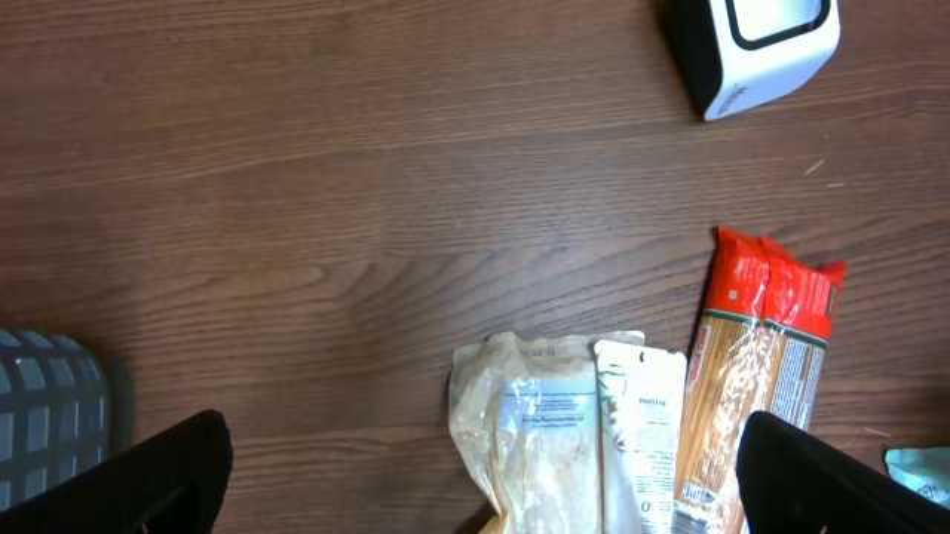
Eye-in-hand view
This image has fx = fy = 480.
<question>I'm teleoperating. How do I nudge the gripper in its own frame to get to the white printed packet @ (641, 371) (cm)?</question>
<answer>11.6 cm right / 14.1 cm down / 20.1 cm forward</answer>
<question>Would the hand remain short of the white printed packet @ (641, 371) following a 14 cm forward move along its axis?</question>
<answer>yes</answer>
